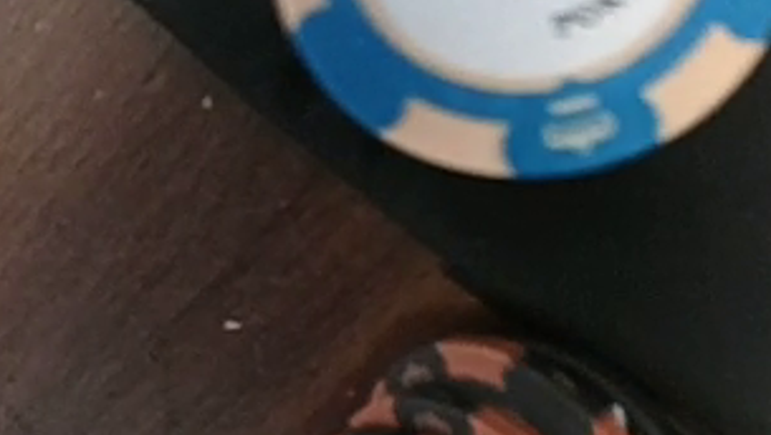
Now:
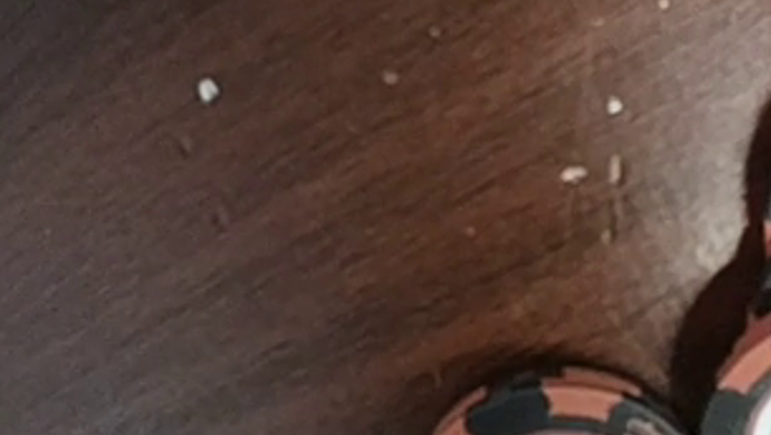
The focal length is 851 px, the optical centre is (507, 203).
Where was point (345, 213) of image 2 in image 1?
out of view
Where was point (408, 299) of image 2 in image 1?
out of view
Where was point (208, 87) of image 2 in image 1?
out of view
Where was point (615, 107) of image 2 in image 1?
out of view
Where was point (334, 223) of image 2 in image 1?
out of view
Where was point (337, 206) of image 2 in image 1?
out of view
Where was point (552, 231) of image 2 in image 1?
out of view
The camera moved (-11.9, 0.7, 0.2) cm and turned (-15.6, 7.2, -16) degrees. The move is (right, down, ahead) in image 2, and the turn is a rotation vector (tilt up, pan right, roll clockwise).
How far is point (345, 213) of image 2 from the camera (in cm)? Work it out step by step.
Match in image 1: out of view, so can't triangulate
Depth ≈ 10.9 cm
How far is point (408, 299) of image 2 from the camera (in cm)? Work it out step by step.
Match in image 1: out of view, so can't triangulate
Depth ≈ 11.1 cm
